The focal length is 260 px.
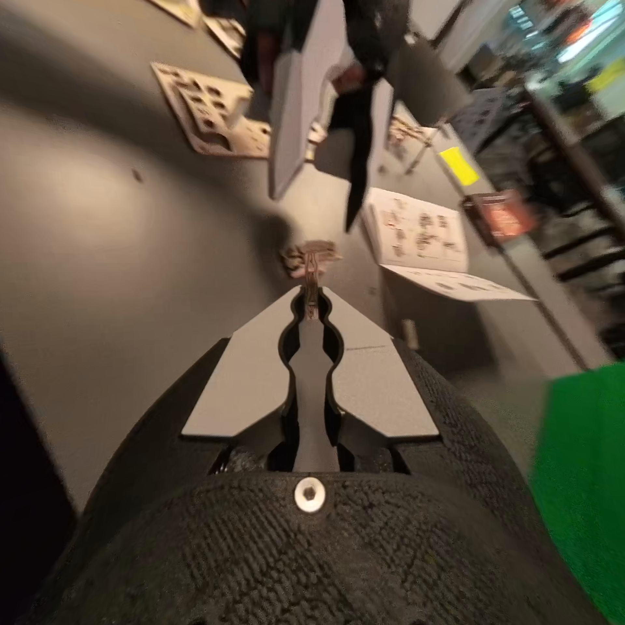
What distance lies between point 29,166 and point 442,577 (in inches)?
9.60

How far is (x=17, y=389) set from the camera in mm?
115

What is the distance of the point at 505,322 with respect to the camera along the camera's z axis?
1.198 ft

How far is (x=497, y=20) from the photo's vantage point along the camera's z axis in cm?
361.3

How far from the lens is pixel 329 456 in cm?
17.2

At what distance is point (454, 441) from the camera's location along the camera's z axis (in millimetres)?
63

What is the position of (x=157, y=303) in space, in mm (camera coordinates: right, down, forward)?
(-92, -5, 156)

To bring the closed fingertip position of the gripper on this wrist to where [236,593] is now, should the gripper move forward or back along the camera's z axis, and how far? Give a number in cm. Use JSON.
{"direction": "back", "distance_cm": 11.4}

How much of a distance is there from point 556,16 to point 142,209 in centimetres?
667.6

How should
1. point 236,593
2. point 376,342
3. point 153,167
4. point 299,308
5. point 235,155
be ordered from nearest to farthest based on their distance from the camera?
1. point 236,593
2. point 376,342
3. point 299,308
4. point 153,167
5. point 235,155

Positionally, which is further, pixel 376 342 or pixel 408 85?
pixel 408 85

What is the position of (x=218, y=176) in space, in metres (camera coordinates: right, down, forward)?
(-0.076, -0.110, 0.213)

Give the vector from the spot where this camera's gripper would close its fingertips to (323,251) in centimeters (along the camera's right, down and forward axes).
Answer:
(0.7, -2.7, 2.1)

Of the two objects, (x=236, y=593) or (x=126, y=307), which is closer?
(x=236, y=593)

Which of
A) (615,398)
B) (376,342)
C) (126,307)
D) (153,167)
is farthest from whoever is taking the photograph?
(615,398)

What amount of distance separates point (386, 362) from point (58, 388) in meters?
0.148

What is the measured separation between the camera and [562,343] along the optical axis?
0.438 meters

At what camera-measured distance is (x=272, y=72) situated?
14.9 centimetres

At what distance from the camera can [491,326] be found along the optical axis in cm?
34.2

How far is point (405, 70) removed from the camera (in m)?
0.550

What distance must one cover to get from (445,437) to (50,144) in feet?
0.819

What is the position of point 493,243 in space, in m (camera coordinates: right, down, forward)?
(0.294, -0.113, 0.426)

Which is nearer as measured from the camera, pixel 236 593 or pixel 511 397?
pixel 236 593

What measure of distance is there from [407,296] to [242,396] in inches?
9.47

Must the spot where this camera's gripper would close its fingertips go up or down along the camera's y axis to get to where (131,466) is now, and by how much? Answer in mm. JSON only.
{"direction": "down", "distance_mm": 48}

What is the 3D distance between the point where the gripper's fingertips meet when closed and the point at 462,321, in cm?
24.0

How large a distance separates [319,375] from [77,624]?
0.159 m
